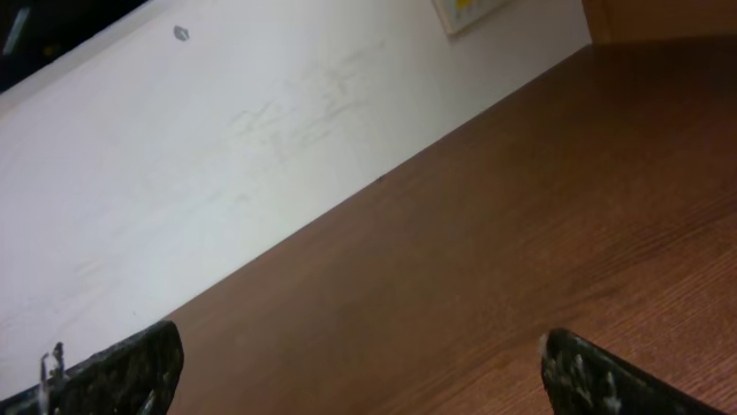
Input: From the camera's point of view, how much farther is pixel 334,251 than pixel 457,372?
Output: 24.5 cm
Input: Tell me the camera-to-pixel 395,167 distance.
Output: 65.3 cm
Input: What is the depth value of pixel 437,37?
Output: 59.8 cm
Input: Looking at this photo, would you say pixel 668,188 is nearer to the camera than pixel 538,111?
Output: yes
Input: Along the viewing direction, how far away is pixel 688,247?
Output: 26.6 cm
